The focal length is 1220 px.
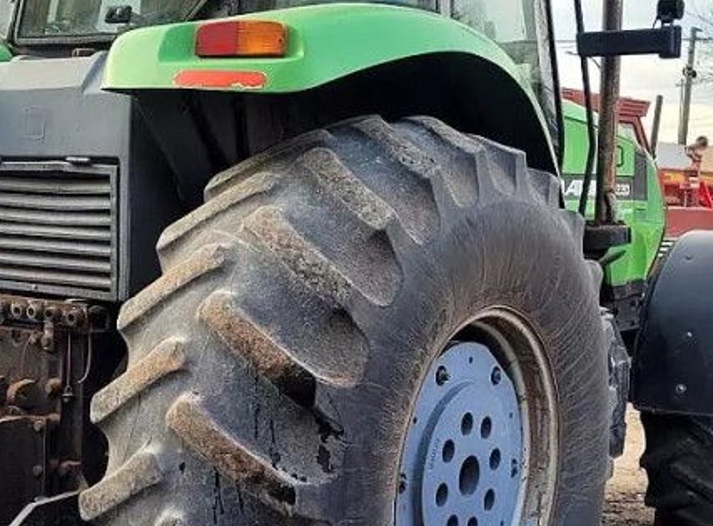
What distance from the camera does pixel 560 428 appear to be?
329cm

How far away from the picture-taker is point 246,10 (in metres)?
3.04

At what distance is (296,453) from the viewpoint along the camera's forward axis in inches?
90.9

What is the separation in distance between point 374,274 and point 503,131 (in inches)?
46.7

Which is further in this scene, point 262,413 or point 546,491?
point 546,491

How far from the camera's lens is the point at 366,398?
2.43 m

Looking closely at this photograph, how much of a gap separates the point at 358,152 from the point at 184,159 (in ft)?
1.65

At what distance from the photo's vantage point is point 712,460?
4830mm

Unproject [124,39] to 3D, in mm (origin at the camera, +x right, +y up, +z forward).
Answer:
(-505, 487, 2653)

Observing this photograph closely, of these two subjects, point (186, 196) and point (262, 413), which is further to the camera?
point (186, 196)

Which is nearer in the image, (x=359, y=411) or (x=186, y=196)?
(x=359, y=411)

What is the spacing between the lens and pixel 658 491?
196 inches

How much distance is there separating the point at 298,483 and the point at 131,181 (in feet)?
3.33

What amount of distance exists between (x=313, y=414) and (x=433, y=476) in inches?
23.3

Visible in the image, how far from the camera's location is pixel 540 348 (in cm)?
322

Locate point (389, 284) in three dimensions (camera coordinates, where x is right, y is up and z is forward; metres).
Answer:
(0.07, -0.04, 2.50)

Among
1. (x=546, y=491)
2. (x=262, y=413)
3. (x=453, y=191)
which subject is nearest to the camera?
(x=262, y=413)

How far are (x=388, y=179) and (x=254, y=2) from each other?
0.70 metres

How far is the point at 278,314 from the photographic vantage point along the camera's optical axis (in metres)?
2.32

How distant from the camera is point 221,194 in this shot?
261 centimetres

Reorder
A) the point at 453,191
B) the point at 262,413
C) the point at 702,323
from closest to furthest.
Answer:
the point at 262,413 → the point at 453,191 → the point at 702,323

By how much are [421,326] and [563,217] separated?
82 cm

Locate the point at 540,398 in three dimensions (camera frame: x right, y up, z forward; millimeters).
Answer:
(488, -360, 3267)
